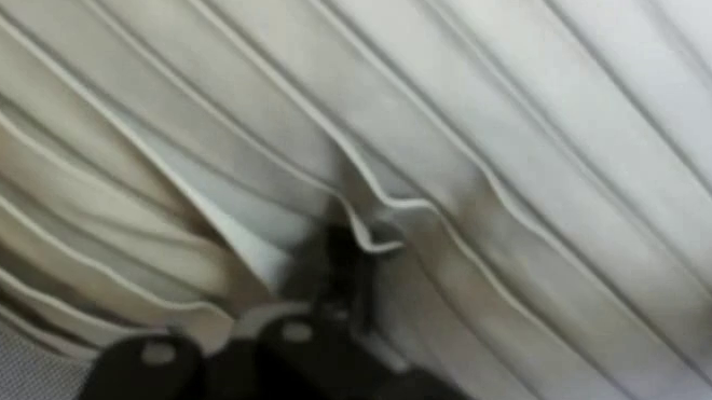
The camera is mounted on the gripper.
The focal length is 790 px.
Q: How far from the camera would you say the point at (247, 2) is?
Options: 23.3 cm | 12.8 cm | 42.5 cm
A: 12.8 cm
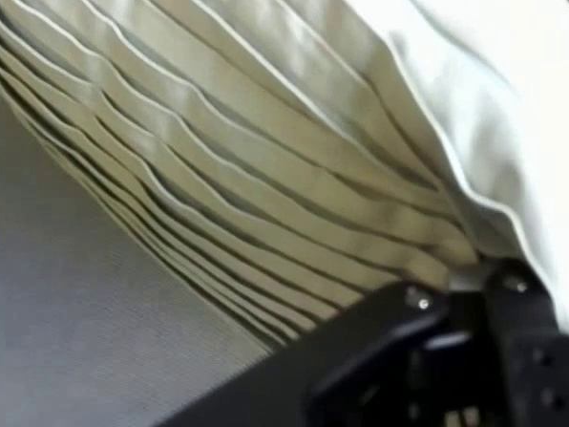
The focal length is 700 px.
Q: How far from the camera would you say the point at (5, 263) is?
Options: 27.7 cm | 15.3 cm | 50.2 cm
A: 50.2 cm
